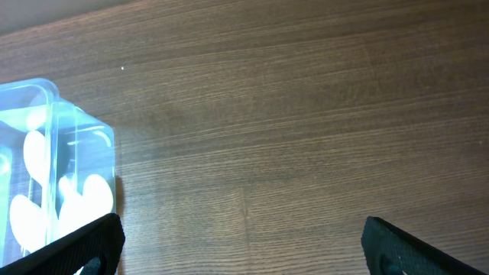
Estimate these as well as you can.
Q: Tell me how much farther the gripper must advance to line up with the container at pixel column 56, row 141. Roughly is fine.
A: Something like 7 inches.
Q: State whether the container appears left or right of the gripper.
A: Hmm, left.
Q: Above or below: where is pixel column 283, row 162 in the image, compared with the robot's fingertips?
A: Pixel column 283, row 162 appears above the robot's fingertips in the image.
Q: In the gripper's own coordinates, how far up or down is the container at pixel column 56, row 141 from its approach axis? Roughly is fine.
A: Move the gripper 2 inches down.
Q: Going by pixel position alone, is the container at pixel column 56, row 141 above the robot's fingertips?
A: Yes.
